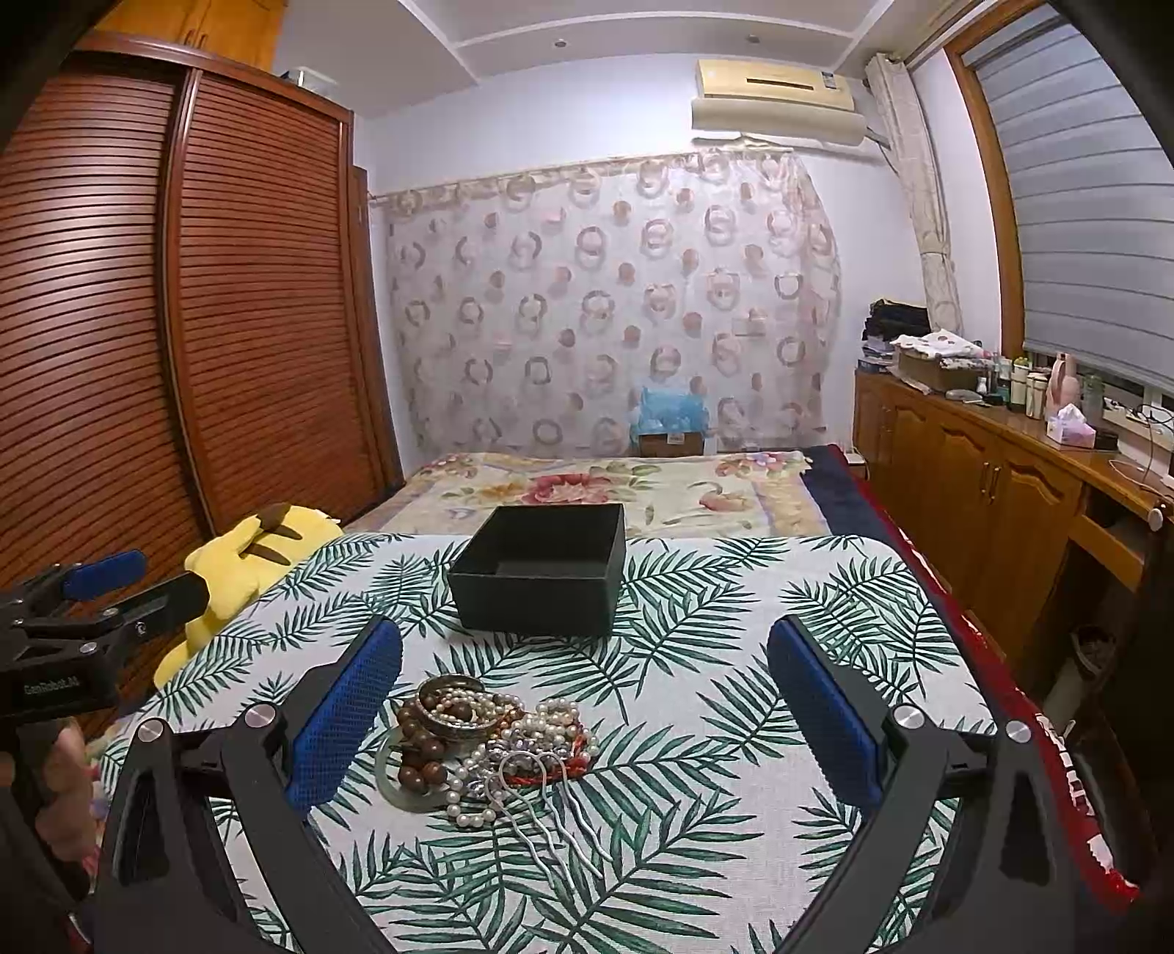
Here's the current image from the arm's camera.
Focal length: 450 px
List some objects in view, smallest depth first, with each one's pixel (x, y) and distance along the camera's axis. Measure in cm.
1. floral blanket: [717, 823], 18.3 cm
2. black box: [552, 569], 43.6 cm
3. yellow plush toy: [237, 566], 58.4 cm
4. floral blanket: [759, 493], 123.4 cm
5. patterned curtain: [533, 311], 209.8 cm
6. blue plastic bag: [660, 412], 214.4 cm

